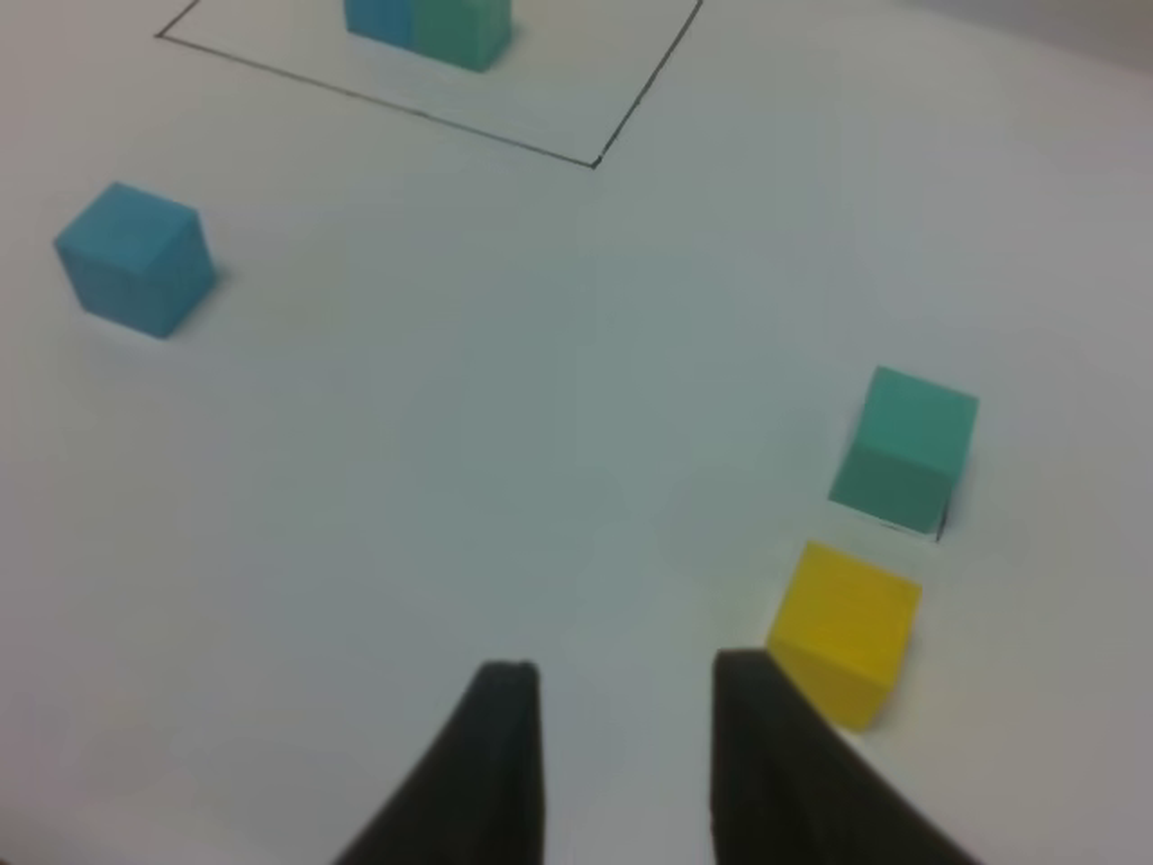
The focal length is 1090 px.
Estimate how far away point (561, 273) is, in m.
0.50
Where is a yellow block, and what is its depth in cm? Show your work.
Location: (845, 631)
Opposite edges: (778, 613), (901, 665)
Span in pixels = √((901 - 778)² + (665 - 613)²) = 134 px
True span ≈ 4.1 cm
Distance = focal length × true span / span in pixels = 1090 × 4.1 / 134 = 33.4 cm
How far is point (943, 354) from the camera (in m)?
0.49
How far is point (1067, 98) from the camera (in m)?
0.61
